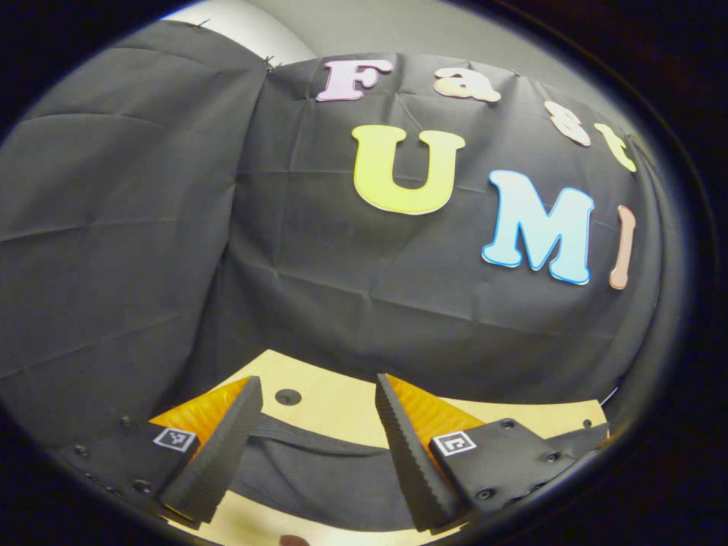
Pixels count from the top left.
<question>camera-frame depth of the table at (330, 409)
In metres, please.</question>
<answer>0.469 metres or so.</answer>
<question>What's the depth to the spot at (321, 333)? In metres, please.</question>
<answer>Maybe 0.847 metres.</answer>
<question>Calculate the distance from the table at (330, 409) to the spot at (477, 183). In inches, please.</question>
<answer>approx 29.0 inches</answer>
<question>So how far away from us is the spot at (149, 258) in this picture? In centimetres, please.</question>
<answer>I'd say 61.1 centimetres.</answer>
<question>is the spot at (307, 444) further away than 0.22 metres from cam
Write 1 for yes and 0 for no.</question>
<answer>1</answer>
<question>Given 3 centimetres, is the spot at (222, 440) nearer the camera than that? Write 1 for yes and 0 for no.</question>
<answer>0</answer>
